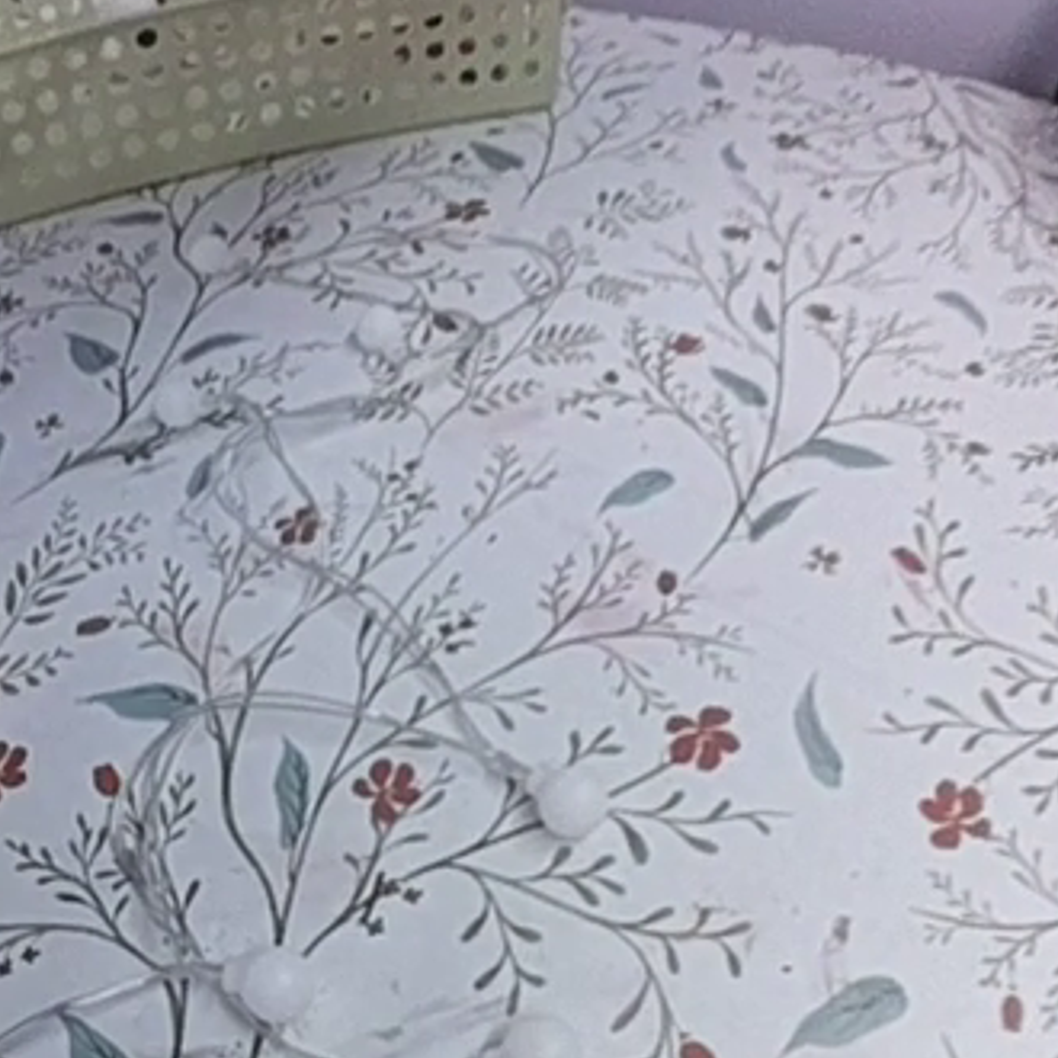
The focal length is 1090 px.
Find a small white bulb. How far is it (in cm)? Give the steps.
Position in the image: (540, 1053)
Edge pixels: (485, 1056), (578, 1056)
Size in pixels = 578 - 485 = 93 px
Physical size ≈ 1.8 cm
Depth = focal length × physical size / size in pixels = 1090 × 1.8 / 93 = 21.1 cm
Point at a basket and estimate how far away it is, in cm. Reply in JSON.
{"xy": [296, 36], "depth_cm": 40.1}
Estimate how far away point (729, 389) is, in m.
0.323
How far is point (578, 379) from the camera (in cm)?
33.0
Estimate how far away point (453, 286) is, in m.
0.366
